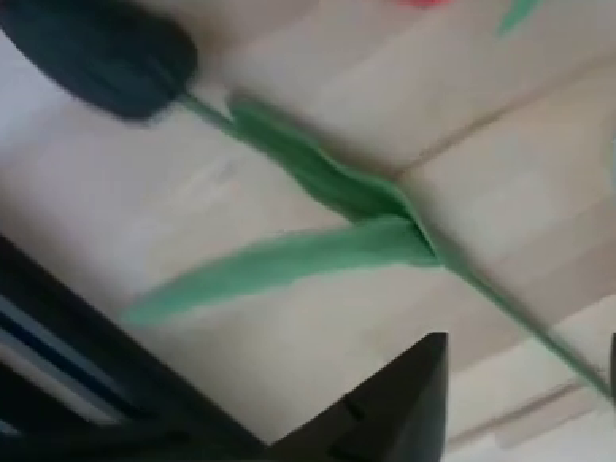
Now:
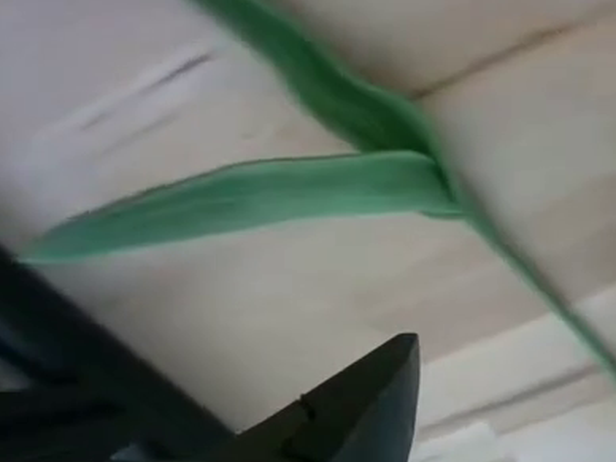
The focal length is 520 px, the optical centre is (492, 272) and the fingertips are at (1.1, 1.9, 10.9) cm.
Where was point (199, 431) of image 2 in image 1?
[248, 452]
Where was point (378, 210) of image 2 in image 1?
[373, 264]
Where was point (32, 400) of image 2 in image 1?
[124, 430]
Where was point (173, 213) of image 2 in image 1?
[223, 279]
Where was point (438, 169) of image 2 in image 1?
[418, 228]
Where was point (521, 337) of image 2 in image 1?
[510, 359]
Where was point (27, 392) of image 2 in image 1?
[120, 424]
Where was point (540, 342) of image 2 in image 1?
[527, 362]
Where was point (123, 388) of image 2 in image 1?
[189, 419]
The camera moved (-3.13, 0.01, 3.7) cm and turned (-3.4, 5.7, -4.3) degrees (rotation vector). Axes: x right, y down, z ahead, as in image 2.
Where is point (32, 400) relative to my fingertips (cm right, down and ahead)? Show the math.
Match in image 1: (124, 430)
Lens distortion: small
With the camera's turn undone = (124, 430) rotated by (3.4, -5.7, 4.3) degrees = (36, 377)
Shift in y = 377 - 400 = -23 px
Pixels from centre = 377 - 272 = 105 px
Depth = (focal length * move down - pixels from centre * move ahead) / shift = (520 * 0.01 - 105 * 3.7) / (-23) = (5.2 - 388.5) / (-23) = -383.3 / (-23) = 16.7 cm
Right of the camera: about -15.0 cm
Down from the camera: about 4.2 cm
From the fingertips = (right, down, depth) - fingertips = (-15.0, 4.2, 16.7) - (1.1, 1.9, 10.9) = (-16.1, 2.3, 5.8) cm
Between the fingers? no
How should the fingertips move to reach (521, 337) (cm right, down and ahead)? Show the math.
Match in image 1: (510, 359)
Lens distortion: small
With the camera's turn undone = (510, 359) rotated by (3.4, -5.7, 4.3) degrees = (453, 327)
Shift in x = 453 - 521 = -68 px
Pixels from centre = 453 - 492 = -39 px
Depth = (focal length * move right - pixels from centre * move ahead) / shift = (520 * (-3.13) - (-39) * 3.7) / (-68) = (-1627.6 - (-144.3)) / (-68) = -1483.3 / (-68) = 21.8 cm
Right of the camera = (x - centre x) * depth / focal length = (521 - 492) * 21.8 / 520 = 1.2 cm
Down from the camera = (y - centre y) * depth / focal length = (337 - 272) * 21.8 / 520 = 2.7 cm
From the fingertips = (right, down, depth) - fingertips = (1.2, 2.7, 21.8) - (1.1, 1.9, 10.9) = (0.1, 0.8, 10.9) cm
Between the fingers? no
